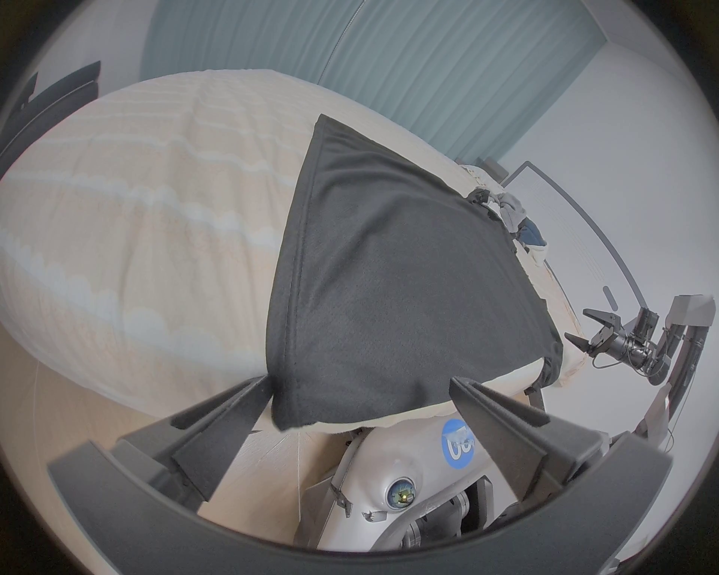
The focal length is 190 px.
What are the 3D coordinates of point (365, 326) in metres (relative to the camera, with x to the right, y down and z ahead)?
(0.004, 0.022, 0.112)

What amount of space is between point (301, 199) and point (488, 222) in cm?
54.0

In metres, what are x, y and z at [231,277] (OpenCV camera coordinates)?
(-0.068, -0.005, 0.092)

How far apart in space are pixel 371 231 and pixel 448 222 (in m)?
0.184

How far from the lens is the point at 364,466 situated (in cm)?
22.2

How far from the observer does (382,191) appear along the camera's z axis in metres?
0.219

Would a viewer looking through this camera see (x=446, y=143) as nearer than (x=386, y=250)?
No

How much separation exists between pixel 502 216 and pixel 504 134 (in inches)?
62.00

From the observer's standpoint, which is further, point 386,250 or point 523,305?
point 523,305

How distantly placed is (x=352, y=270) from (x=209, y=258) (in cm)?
8.7

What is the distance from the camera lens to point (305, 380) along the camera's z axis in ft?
0.291

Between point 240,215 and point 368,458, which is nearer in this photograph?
point 240,215

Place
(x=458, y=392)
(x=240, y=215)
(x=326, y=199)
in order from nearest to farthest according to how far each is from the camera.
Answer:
(x=458, y=392)
(x=240, y=215)
(x=326, y=199)

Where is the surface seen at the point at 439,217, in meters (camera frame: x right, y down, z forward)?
(0.119, -0.105, 0.268)

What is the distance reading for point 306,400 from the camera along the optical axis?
0.087 metres

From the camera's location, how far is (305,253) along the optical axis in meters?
0.118

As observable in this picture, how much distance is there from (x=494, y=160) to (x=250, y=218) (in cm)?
231.5

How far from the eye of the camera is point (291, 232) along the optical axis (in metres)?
0.123

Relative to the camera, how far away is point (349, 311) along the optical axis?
112 millimetres

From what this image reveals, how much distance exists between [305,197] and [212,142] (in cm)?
12.6

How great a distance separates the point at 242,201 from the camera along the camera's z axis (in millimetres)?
120

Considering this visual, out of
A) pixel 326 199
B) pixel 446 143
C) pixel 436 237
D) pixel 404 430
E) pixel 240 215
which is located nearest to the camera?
pixel 240 215

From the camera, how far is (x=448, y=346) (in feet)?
0.460
